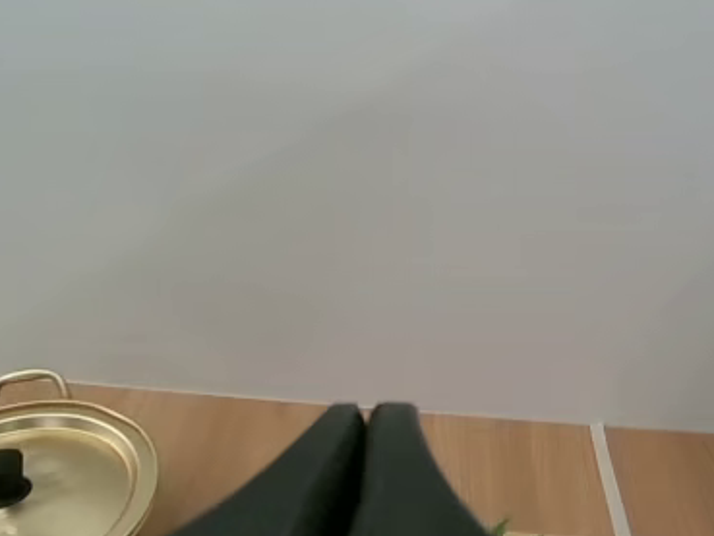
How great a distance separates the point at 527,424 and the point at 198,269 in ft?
1.004

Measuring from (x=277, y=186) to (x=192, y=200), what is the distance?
2.68 inches

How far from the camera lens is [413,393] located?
0.658 m

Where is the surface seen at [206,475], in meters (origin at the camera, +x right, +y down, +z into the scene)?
(-0.112, 0.157, 0.599)

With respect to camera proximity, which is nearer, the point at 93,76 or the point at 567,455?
the point at 93,76

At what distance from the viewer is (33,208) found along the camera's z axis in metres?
0.619

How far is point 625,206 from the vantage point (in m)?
0.551

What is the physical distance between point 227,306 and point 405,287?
0.148m

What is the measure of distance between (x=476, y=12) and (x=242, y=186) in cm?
21.8

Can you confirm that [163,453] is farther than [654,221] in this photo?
Yes

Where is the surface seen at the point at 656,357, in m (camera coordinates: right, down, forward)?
(0.251, 0.075, 0.610)

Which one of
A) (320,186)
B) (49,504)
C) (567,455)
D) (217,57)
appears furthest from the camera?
(567,455)

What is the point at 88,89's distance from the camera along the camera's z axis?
0.564 metres

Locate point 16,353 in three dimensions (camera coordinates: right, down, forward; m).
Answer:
(-0.290, 0.072, 0.692)

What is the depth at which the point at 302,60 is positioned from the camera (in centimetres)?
53.2

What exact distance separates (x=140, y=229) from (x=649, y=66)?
1.327ft

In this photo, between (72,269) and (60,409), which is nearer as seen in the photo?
(60,409)

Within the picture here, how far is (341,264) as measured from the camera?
1.990 feet

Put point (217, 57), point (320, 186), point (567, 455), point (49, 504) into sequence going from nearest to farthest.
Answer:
point (49, 504) < point (217, 57) < point (320, 186) < point (567, 455)

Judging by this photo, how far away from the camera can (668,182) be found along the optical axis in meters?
0.537

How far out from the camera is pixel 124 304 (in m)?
0.653

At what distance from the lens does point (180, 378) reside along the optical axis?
0.682 m

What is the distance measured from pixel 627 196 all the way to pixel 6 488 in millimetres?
450
